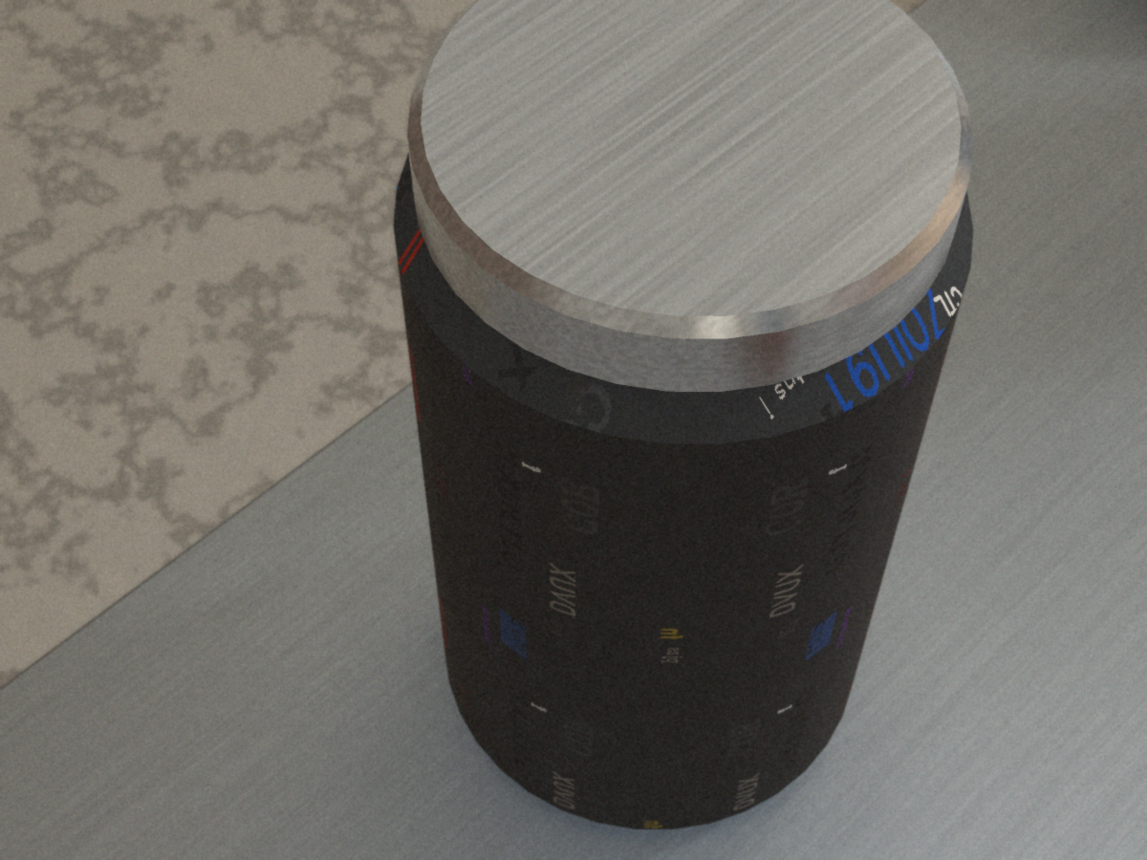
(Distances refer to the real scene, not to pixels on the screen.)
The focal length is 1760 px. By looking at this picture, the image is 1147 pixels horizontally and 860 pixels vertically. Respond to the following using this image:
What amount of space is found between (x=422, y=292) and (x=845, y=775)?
6.11 inches

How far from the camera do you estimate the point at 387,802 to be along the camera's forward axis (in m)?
0.345

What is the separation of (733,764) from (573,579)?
7.0cm

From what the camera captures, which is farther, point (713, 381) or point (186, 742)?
point (186, 742)

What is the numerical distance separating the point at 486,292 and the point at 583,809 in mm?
139

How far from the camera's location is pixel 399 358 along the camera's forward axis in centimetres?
153.9

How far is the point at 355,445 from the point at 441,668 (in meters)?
0.060

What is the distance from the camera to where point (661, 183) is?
231mm

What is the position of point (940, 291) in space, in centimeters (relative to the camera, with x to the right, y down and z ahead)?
(5.1, -1.9, 24.3)

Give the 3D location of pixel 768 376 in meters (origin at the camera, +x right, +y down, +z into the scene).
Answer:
(0.025, -0.007, 0.226)

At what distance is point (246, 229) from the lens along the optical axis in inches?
64.05

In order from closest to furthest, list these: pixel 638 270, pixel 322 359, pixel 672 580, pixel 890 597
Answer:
pixel 638 270 → pixel 672 580 → pixel 890 597 → pixel 322 359

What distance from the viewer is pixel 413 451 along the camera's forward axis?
393 mm

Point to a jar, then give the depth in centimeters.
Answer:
(673, 375), 22.4 centimeters

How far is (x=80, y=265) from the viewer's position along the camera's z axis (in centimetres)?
160.1

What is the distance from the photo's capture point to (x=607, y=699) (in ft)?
0.963

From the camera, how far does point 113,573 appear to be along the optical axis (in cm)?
141.1

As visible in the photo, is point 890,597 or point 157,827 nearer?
point 157,827
